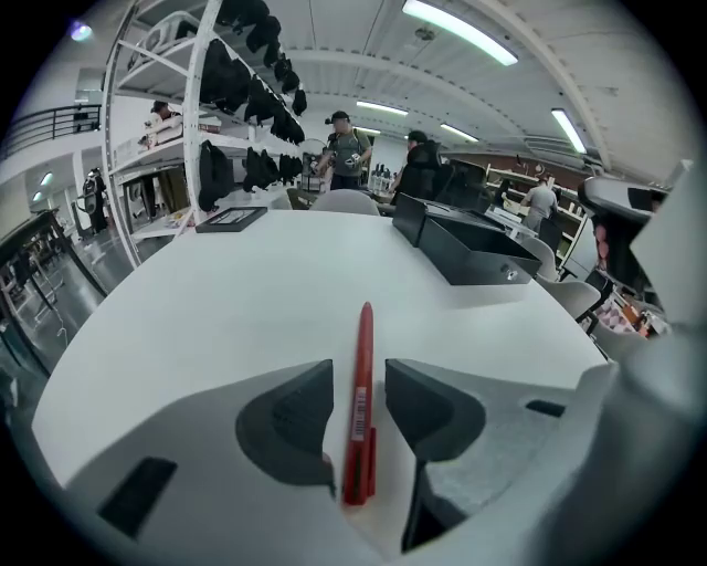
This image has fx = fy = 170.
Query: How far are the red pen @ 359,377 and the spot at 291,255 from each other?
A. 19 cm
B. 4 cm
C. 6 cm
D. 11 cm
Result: A
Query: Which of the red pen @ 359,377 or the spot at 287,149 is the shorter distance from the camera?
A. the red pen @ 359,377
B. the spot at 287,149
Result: A
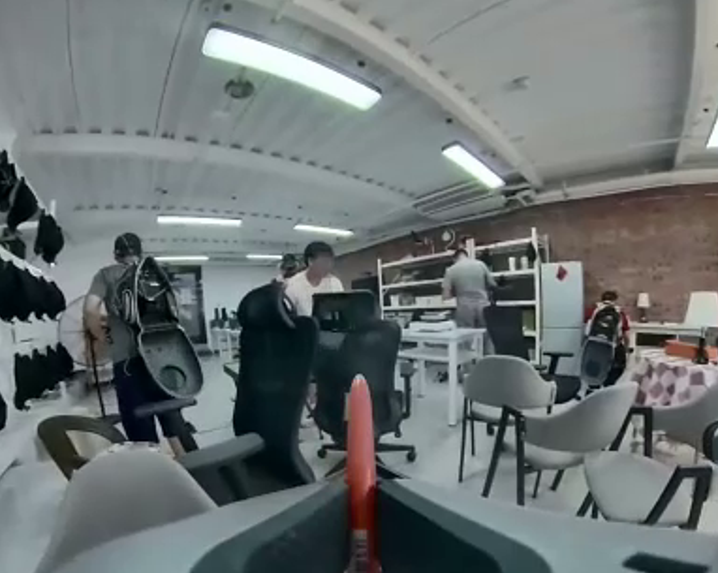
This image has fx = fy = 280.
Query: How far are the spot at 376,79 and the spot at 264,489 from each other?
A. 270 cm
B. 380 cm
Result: A
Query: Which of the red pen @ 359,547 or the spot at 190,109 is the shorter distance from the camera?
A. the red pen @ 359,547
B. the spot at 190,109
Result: A
